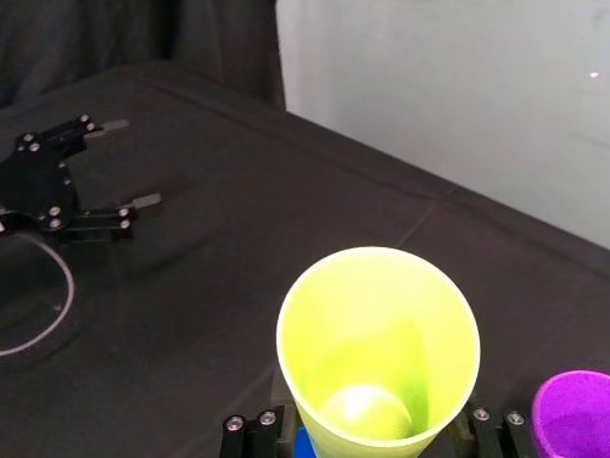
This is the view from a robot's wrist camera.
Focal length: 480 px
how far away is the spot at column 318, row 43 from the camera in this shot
About 89.7 cm

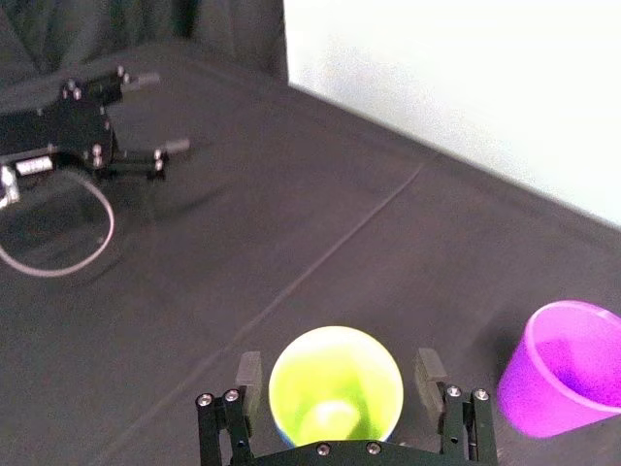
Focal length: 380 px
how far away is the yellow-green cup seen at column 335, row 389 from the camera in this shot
About 22.8 cm

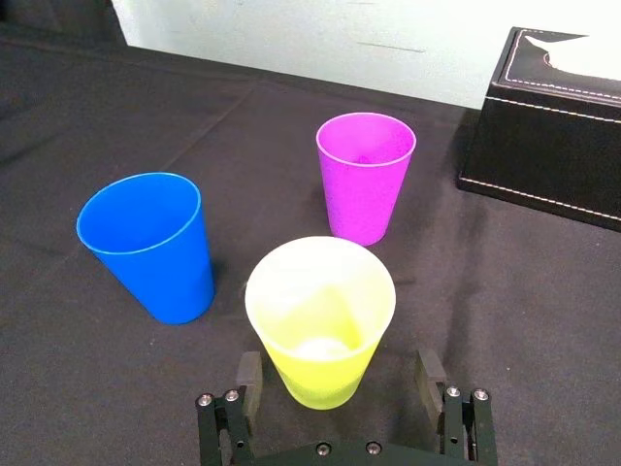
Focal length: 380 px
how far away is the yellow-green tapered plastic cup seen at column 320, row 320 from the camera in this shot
About 21.9 cm

